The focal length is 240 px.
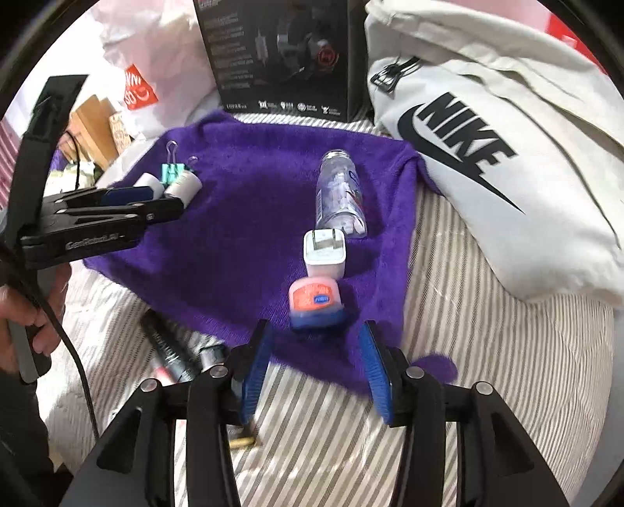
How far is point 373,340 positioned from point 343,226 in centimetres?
10.0

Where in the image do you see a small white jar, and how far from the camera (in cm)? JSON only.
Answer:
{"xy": [185, 187], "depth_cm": 20.5}

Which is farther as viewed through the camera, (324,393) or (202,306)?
(202,306)

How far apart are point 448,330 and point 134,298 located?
277 millimetres

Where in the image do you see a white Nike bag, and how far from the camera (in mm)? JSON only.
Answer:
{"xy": [507, 156], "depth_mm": 113}

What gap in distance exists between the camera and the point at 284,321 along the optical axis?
0.163 metres

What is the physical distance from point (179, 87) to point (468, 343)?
1.527 ft

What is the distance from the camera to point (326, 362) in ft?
0.446

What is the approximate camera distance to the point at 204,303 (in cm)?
17.3

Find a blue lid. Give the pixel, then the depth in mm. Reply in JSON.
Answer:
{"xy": [317, 319], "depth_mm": 143}

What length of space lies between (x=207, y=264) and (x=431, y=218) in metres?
0.203

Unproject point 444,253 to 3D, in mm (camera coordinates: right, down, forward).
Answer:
(108, -10, 185)

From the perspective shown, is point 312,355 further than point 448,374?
Yes

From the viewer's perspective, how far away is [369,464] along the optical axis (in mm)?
116

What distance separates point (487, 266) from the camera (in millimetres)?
176

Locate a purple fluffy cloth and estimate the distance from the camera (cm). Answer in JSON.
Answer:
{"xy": [254, 202], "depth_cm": 21.4}

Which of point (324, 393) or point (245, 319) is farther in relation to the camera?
point (245, 319)

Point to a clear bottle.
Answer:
(341, 198)

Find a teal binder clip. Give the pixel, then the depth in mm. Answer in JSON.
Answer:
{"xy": [171, 171], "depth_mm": 232}

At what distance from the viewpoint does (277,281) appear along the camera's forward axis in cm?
17.8

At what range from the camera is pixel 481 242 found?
0.172 m

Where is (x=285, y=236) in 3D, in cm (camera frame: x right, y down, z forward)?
(-2.6, -2.3, 19.5)

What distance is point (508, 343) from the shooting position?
14.3 cm
